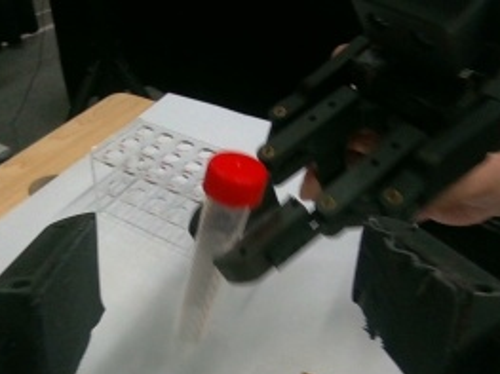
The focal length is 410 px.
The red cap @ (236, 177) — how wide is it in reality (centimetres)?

Somewhere near 2.0cm.

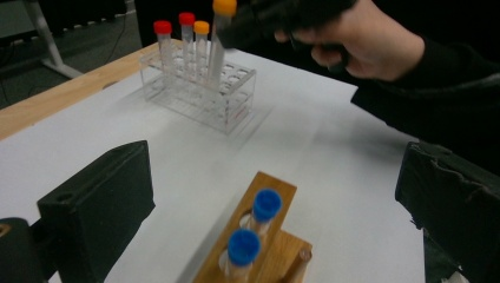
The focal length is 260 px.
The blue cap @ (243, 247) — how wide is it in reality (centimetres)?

Somewhere near 1.6cm.

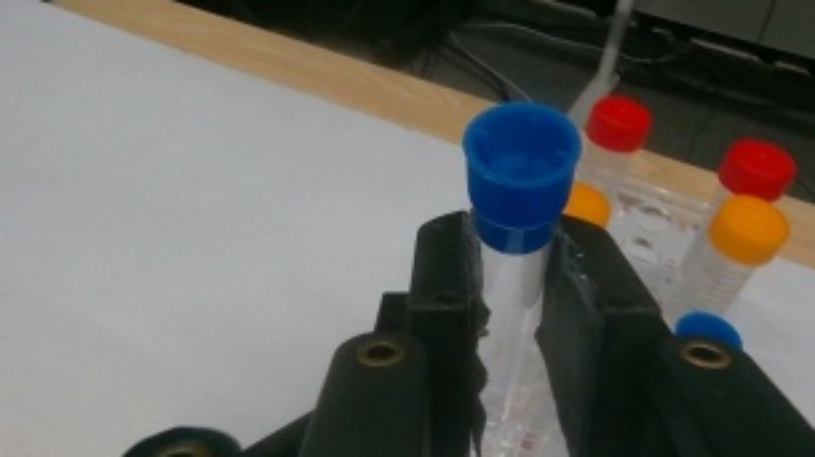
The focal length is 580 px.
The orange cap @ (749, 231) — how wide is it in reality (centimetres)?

Somewhere near 1.9cm.

